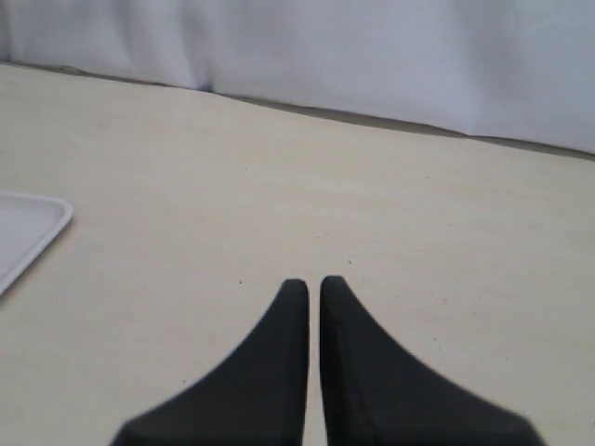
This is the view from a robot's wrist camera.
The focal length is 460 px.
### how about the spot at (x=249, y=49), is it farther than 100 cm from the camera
no

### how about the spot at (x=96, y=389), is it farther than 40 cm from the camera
no

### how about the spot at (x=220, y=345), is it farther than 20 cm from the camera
yes

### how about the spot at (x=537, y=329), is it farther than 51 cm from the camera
no

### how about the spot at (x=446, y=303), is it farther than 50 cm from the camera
no

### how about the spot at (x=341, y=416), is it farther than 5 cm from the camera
yes

